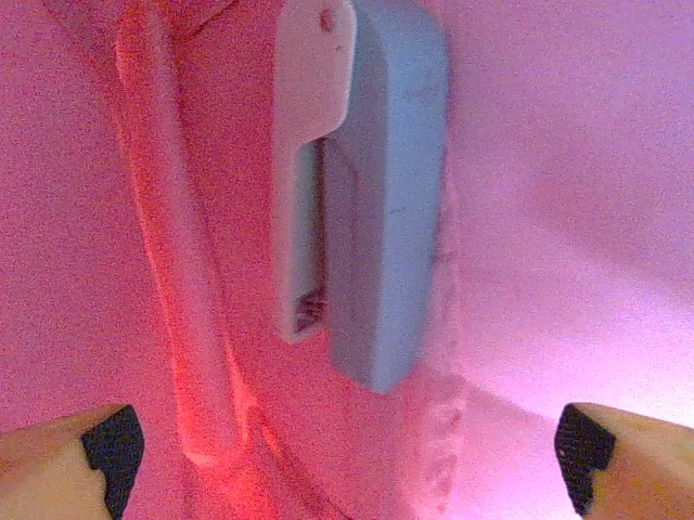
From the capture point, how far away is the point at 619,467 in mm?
74

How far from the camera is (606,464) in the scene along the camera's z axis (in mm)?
77

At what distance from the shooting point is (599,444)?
0.079m

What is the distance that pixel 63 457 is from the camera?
70 mm

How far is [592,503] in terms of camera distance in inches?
3.21

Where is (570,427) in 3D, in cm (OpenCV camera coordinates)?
(4.7, 3.4, 8.9)

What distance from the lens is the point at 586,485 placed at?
8.4cm

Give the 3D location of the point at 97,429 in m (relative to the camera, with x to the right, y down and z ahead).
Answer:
(-0.047, 0.031, 0.079)

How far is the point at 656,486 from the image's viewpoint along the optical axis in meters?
0.065

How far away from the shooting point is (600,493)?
3.12 inches

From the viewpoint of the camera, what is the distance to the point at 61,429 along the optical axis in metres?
0.078
